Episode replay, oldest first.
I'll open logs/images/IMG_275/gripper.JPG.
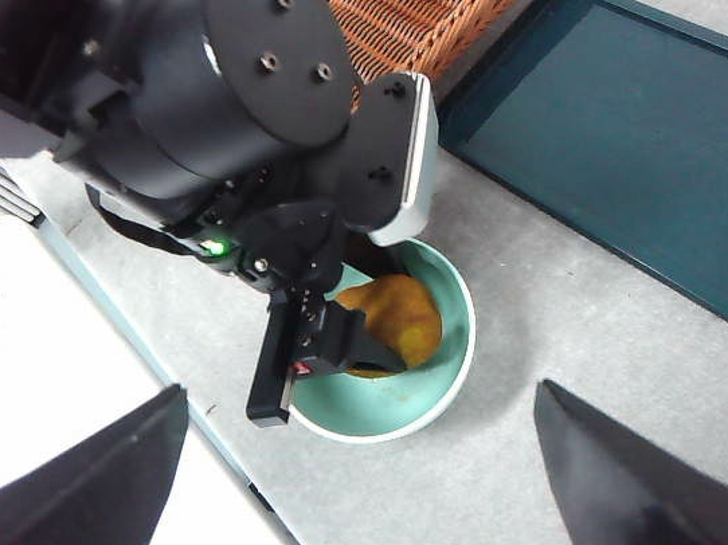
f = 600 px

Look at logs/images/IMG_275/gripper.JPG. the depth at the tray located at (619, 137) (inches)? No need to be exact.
Close to 15 inches.
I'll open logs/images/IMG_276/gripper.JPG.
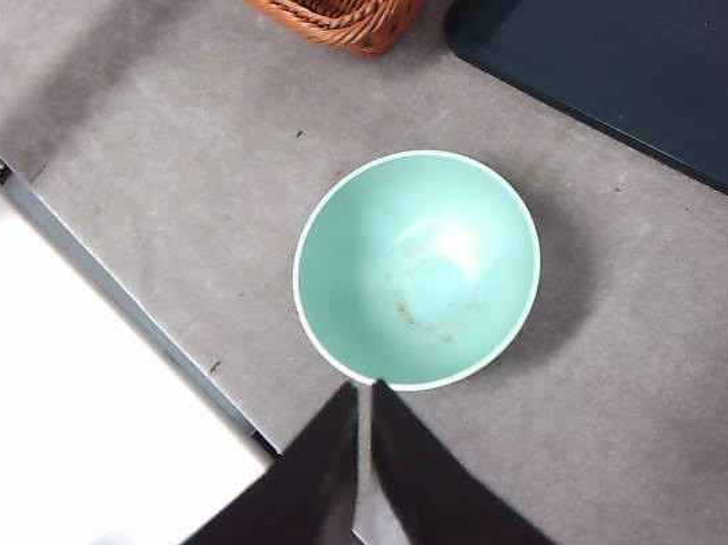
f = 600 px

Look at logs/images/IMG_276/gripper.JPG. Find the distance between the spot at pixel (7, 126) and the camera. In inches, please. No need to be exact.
19 inches from the camera.
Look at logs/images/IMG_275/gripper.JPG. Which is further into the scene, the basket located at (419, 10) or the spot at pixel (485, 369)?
I think the basket located at (419, 10).
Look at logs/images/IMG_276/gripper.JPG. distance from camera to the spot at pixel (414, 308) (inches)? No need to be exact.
Its depth is about 13 inches.
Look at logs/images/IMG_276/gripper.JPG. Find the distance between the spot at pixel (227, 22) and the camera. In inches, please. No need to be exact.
That's 18 inches.
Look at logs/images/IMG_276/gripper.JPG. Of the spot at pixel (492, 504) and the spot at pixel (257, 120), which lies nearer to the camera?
The spot at pixel (492, 504), it seems.
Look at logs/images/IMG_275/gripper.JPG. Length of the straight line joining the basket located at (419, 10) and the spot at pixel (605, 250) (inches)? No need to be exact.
Just about 10 inches.
